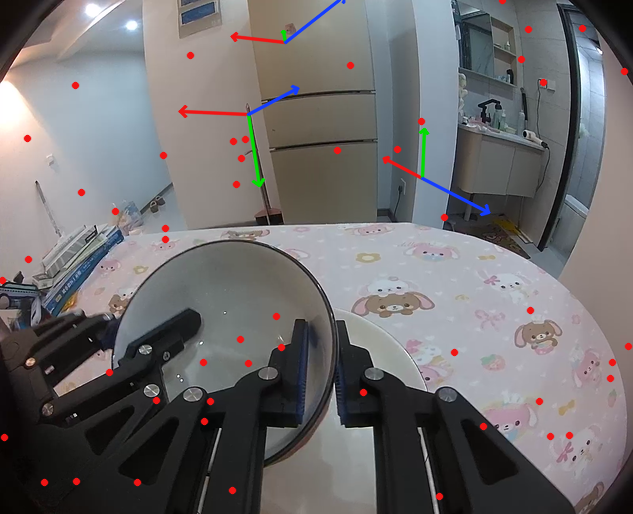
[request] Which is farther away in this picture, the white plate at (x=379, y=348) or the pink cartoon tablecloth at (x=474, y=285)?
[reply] pink cartoon tablecloth
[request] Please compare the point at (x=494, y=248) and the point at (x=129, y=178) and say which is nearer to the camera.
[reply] point at (x=494, y=248)
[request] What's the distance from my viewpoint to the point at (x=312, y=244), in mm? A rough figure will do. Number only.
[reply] 382
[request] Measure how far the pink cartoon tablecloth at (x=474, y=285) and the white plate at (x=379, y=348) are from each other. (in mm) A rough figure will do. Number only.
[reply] 196
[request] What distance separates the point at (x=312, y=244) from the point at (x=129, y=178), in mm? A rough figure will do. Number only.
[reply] 3205
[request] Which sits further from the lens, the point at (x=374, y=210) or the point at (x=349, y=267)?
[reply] point at (x=374, y=210)
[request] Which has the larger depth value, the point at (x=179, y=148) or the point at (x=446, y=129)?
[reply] point at (x=179, y=148)
